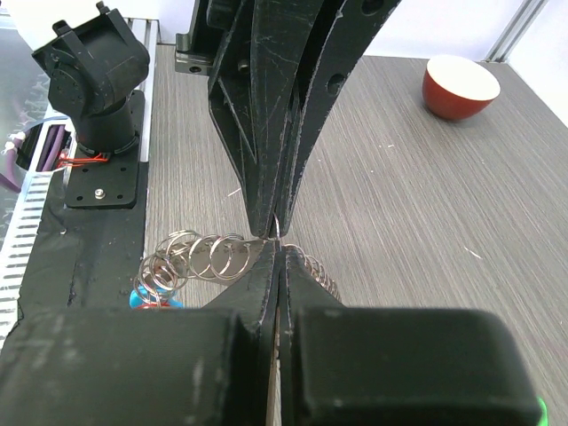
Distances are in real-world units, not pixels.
spatial distance the point at (389, 125) to the point at (518, 201) ... 8.3 inches
larger camera distance the point at (400, 68) or the point at (512, 315) ... The point at (400, 68)
depth reading for the point at (361, 244) ... 15.5 inches
depth reading for the point at (19, 82) ... 18.0 inches
distance camera to the point at (389, 125) ... 20.9 inches
depth reading for the point at (522, 297) ... 15.2 inches
